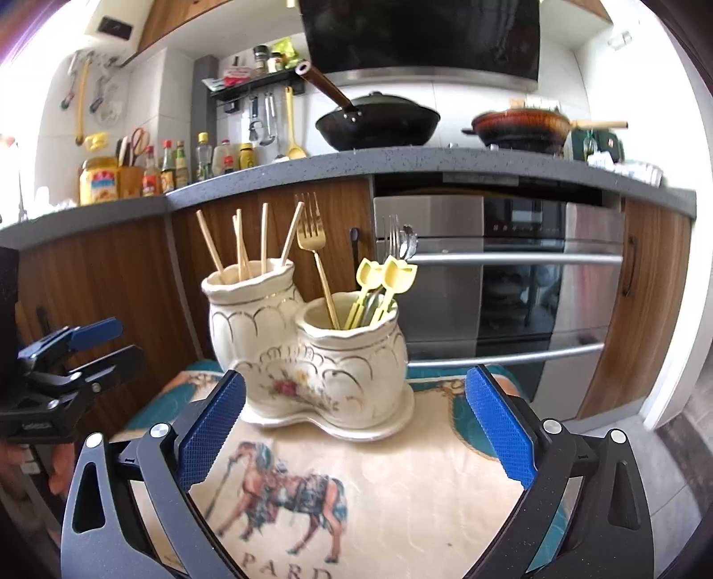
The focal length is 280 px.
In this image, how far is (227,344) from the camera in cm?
19.7

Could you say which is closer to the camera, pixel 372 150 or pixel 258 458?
pixel 258 458

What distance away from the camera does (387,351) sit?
0.640 feet

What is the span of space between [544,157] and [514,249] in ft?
0.61

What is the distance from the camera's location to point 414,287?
50.4cm

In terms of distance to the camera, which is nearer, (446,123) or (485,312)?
(485,312)

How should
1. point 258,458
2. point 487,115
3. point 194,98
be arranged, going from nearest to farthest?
1. point 258,458
2. point 487,115
3. point 194,98

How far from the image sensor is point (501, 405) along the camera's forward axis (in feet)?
0.25

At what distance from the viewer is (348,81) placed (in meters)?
0.80

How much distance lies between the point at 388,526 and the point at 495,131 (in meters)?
0.84

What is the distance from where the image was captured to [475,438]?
202mm

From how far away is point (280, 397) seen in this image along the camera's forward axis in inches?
8.57

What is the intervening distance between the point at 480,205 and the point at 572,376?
50.3 centimetres

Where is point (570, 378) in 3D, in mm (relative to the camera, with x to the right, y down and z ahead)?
(549, 217, 525)

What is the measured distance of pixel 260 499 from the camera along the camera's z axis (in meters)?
0.16

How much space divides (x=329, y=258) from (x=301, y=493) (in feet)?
1.32

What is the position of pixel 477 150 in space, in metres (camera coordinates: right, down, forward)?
(0.200, -0.240, 0.382)

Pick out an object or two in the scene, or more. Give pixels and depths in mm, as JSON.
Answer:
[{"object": "horse-print cloth", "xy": [357, 503], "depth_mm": 159}, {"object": "white ceramic double utensil holder", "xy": [308, 356], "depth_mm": 196}, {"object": "steel oven", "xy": [513, 276], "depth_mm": 472}, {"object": "gold fork", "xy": [312, 236], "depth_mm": 260}]
